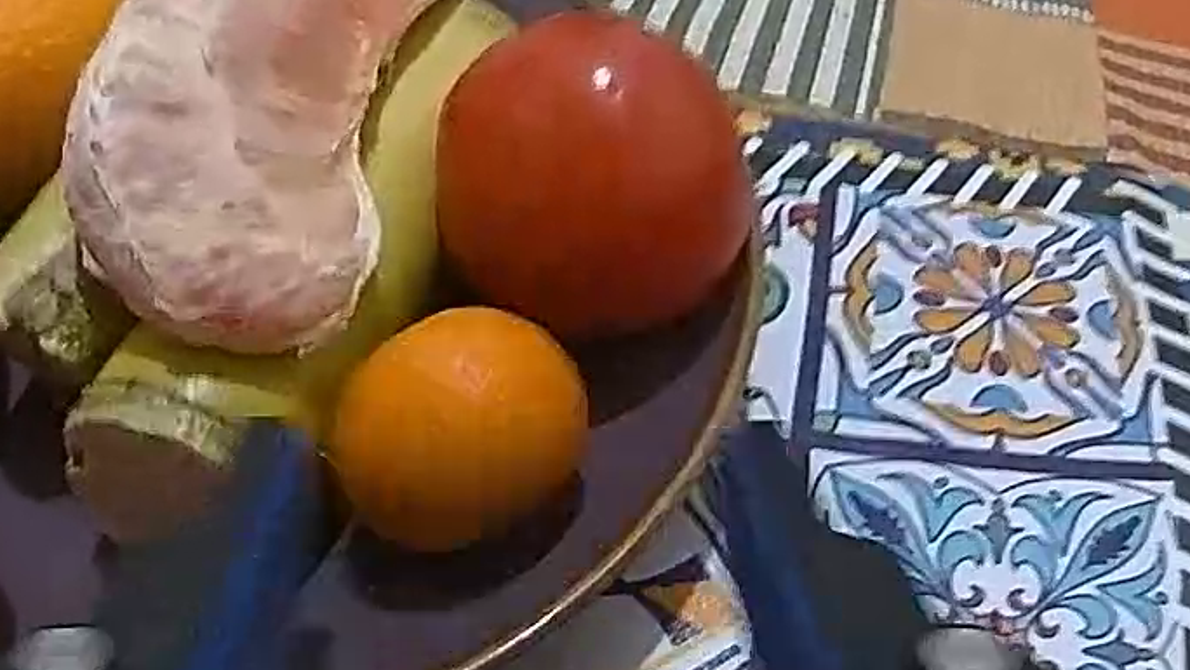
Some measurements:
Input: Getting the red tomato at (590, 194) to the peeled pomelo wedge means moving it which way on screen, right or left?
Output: left
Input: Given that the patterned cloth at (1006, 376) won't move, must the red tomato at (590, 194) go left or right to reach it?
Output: right
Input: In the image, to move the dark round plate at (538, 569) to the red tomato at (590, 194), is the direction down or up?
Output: up
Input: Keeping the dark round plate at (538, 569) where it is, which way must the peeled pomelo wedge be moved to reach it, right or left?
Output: right
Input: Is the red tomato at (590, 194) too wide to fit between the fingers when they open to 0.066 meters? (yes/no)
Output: No
